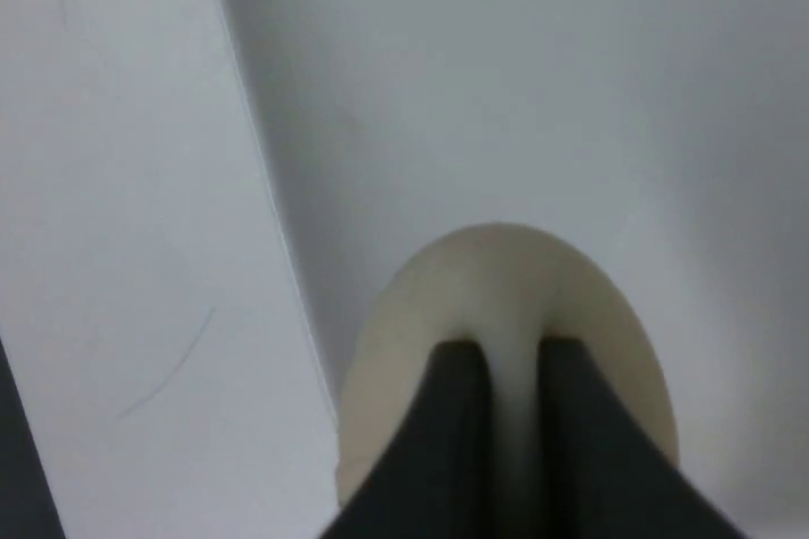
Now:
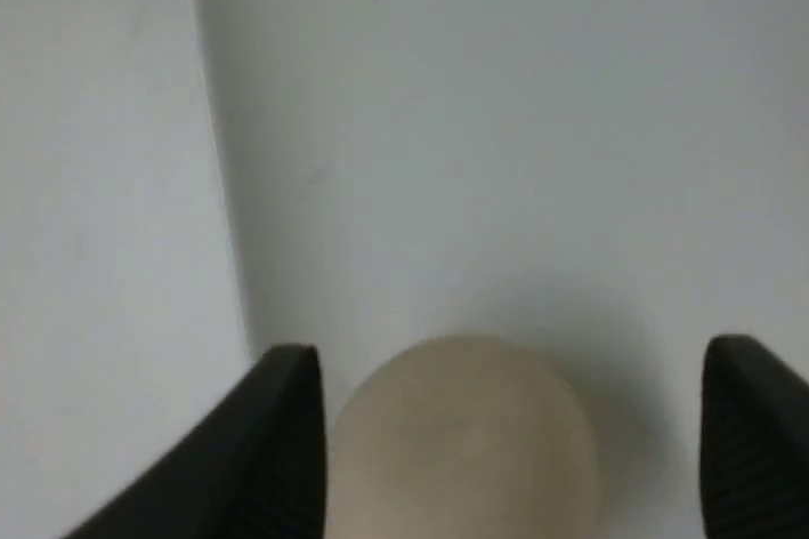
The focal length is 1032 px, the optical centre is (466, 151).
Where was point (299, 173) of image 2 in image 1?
out of view
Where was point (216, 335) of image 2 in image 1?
[217, 109]
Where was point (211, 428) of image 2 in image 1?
on the gripper
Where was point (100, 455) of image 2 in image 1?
[114, 235]
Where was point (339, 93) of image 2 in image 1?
out of view
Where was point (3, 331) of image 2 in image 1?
[4, 121]
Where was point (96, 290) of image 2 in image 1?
[92, 73]
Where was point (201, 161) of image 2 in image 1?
out of view
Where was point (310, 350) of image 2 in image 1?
on the gripper
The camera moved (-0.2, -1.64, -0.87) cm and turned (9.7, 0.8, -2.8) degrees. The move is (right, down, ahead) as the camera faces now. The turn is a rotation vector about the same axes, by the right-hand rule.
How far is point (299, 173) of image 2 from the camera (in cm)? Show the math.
Match in image 1: out of view, so can't triangulate
Depth by eye: about 24.3 cm
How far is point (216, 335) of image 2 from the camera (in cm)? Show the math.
Match in image 1: (217, 109)
Lens distortion: small
Corrected for the turn = (217, 109) rotated by (-9.7, -0.8, 2.8) degrees = (198, 272)
Shift in y = 272 - 335 = -63 px
Pixels from centre = 272 - 151 = 121 px
Depth = (focal length * move down - pixels from centre * move ahead) / shift = (1032 * (-1.64) - 121 * (-0.87)) / (-63) = (-1692.48 - (-105.27)) / (-63) = -1587.21 / (-63) = 25.2 cm
